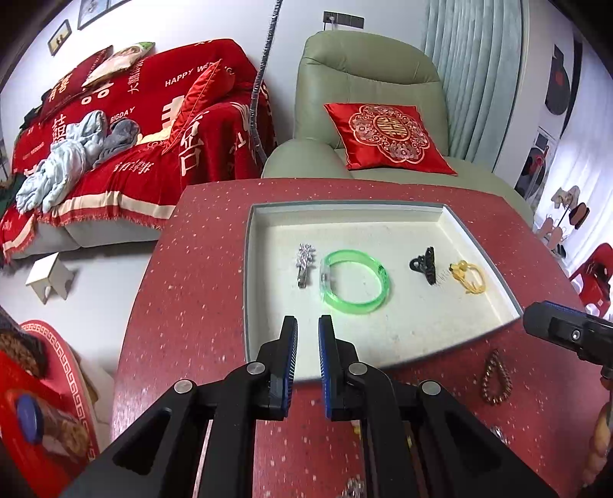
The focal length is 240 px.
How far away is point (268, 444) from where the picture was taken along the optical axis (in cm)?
13.8

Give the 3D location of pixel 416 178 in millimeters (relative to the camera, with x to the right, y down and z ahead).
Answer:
(335, -260, 651)

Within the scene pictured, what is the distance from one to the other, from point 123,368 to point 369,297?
0.26 metres

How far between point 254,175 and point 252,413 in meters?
0.70

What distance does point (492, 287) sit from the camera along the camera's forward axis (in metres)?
0.23

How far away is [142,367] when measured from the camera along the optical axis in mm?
166

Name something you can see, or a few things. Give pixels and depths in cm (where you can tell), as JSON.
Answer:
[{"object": "brown bead bracelet", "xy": [496, 377]}, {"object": "green armchair", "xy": [368, 100], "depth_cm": 83.1}, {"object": "silver hair clip", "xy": [305, 261], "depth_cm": 25.7}, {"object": "small white stool", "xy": [50, 276]}, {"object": "red cushion", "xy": [387, 134], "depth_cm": 69.6}, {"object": "white tray", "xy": [387, 345], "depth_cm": 19.8}]

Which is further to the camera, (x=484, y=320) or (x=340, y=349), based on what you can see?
(x=484, y=320)

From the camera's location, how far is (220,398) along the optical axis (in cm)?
6.2

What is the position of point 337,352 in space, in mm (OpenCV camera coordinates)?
(12, 36, 90)

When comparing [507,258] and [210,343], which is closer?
[210,343]

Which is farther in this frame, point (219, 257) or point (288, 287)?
point (219, 257)

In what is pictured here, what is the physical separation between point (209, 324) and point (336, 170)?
54.1 centimetres

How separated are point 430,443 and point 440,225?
0.35 meters

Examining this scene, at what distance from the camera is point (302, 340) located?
0.20 meters

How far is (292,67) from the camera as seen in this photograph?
1.03 metres

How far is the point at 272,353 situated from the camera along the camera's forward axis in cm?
9.2

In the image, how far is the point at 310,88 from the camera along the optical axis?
0.82 metres
